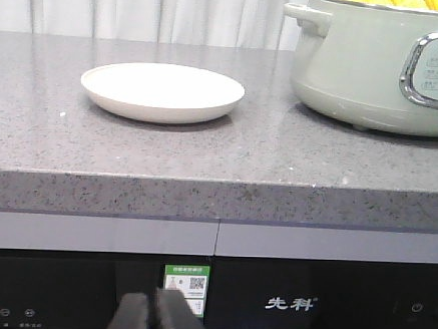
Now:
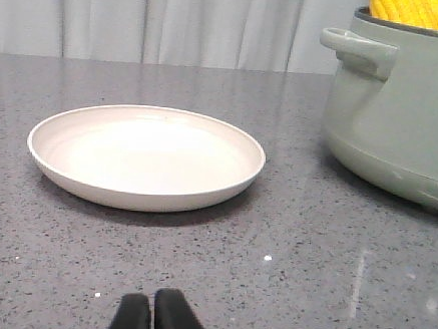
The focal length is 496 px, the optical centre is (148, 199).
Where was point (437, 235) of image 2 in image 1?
[358, 140]
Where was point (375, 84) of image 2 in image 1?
[319, 40]
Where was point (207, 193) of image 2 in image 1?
[202, 108]
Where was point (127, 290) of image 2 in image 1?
[150, 157]
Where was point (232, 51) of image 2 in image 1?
[232, 33]
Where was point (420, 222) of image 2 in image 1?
[348, 134]
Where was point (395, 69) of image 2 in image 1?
[331, 29]
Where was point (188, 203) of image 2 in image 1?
[189, 115]
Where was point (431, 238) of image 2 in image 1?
[353, 141]
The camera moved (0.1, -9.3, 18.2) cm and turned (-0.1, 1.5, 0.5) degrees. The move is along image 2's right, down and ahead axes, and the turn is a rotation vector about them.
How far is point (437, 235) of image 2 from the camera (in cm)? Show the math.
Match in image 1: (358, 140)
Lens distortion: small
Corrected for the turn = (358, 140) rotated by (0.1, -1.5, -0.5) degrees = (342, 138)
Shift in y = 138 - 235 = -97 px
Pixels from centre = 138 - 199 = -61 px
Depth = (focal length · move down - pixels from centre · move ahead) / shift = (496 · (-9.3) - (-61) · 18.2) / (-97) = (-4612.8 - (-1110.2)) / (-97) = -3502.6 / (-97) = 36.1 cm
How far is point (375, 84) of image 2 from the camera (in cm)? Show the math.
Match in image 1: (319, 40)
Lens distortion: small
Corrected for the turn = (319, 40) rotated by (0.1, -1.5, -0.5) degrees = (303, 39)
Shift in x = 303 - 375 = -72 px
Pixels from centre = 303 - 148 = 155 px
Depth = (focal length · move right - pixels from centre · move ahead) / shift = (496 · 0.1 - 155 · 18.2) / (-72) = (49.6 - 2821) / (-72) = -2771.4 / (-72) = 38.5 cm
